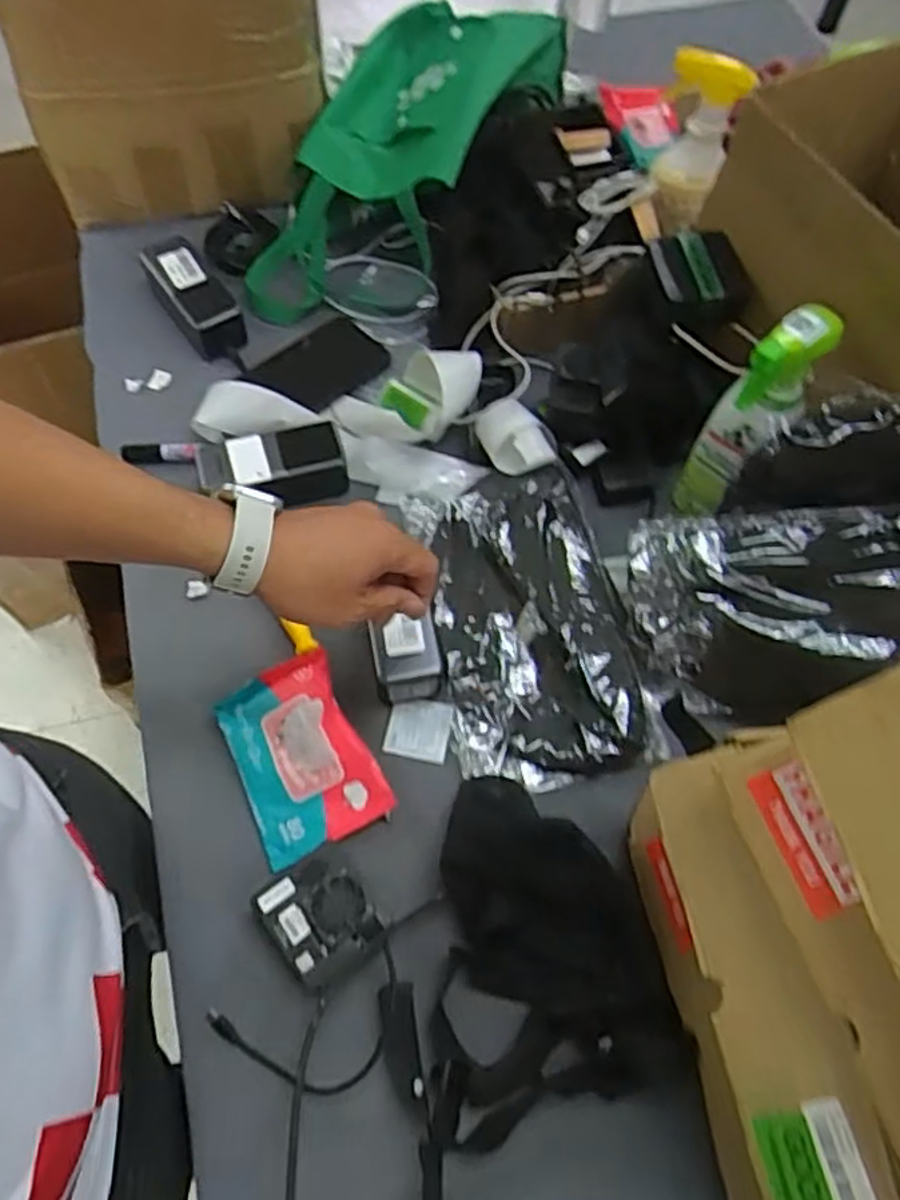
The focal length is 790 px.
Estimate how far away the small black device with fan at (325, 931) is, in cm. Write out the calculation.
Edge pixels: (288, 871), (352, 969)
Real size ~ 8.2 cm
Apparent size = sqrt((352 - 288)**2 + (969 - 871)**2) = 117 px
Depth = focal length * real size / apparent size = 790 * 8.2 / 117 = 55.4 cm
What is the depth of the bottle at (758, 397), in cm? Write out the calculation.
Edge pixels: (826, 307), (686, 514)
Real size ~ 20.4 cm
Apparent size = sqrt((826 - 686)**2 + (514 - 307)**2) = 250 px
Depth = focal length * real size / apparent size = 790 * 20.4 / 250 = 64.5 cm
